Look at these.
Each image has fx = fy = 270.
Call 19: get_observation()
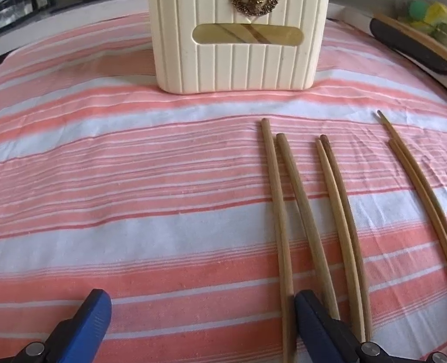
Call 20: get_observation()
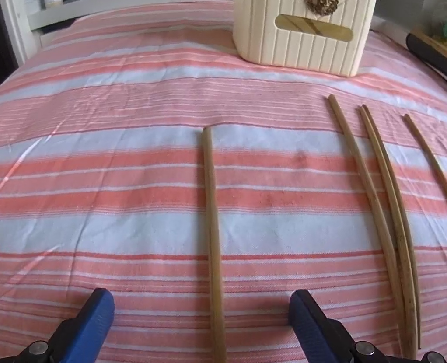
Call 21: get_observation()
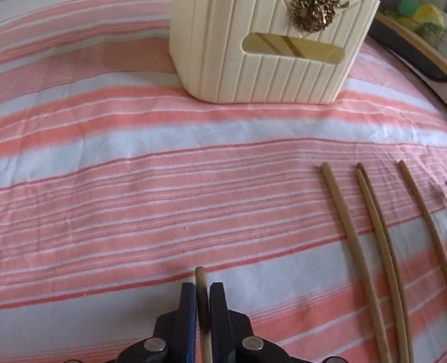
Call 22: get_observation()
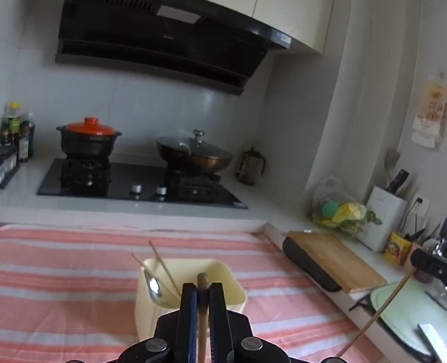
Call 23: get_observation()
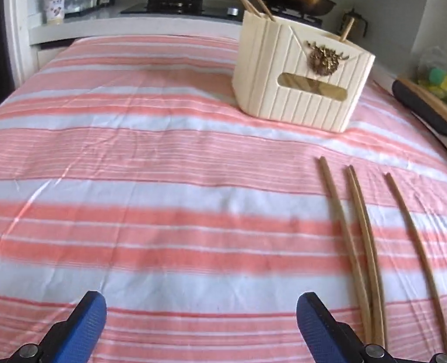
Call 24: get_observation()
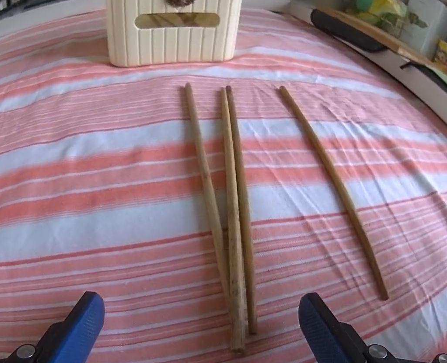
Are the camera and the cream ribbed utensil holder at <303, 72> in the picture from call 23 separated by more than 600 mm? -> No
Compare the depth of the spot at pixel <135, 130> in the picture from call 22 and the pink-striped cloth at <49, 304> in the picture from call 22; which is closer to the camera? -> The pink-striped cloth at <49, 304> in the picture from call 22 is nearer.
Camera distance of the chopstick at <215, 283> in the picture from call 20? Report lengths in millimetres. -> Roughly 119 mm.
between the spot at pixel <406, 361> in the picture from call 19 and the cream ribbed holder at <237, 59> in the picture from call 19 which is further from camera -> The more distant is the cream ribbed holder at <237, 59> in the picture from call 19.
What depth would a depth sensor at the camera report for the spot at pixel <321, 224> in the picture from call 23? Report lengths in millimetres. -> About 214 mm.
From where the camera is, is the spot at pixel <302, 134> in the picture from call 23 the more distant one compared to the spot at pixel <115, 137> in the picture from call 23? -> Yes
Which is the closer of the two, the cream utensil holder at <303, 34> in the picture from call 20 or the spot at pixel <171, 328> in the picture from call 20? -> The spot at pixel <171, 328> in the picture from call 20 is closest.
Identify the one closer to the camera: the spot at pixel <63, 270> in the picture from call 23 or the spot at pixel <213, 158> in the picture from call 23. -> The spot at pixel <63, 270> in the picture from call 23 is closer.
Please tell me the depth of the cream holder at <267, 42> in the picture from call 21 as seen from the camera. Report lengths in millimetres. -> Estimated at 184 mm.
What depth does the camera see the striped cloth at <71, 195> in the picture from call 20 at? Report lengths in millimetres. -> It's about 148 mm away.
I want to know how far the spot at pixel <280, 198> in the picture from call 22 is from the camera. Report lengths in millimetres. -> 1267 mm from the camera.
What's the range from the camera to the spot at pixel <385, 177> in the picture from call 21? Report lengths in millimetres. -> Its depth is about 208 mm.
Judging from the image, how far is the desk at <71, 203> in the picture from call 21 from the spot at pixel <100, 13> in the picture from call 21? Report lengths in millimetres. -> I get 375 mm.
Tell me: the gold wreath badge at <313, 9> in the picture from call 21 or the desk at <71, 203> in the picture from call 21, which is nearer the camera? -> It's the desk.
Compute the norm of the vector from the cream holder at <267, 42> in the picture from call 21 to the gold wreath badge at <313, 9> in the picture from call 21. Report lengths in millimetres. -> Somewhere around 46 mm.
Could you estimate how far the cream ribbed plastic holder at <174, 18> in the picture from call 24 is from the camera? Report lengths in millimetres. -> 269 mm.
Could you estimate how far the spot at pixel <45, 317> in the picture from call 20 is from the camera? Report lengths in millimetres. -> The spot at pixel <45, 317> in the picture from call 20 sits about 95 mm away.
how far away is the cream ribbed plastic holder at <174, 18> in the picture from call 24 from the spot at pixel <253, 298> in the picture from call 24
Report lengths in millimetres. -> Straight line: 296 mm.
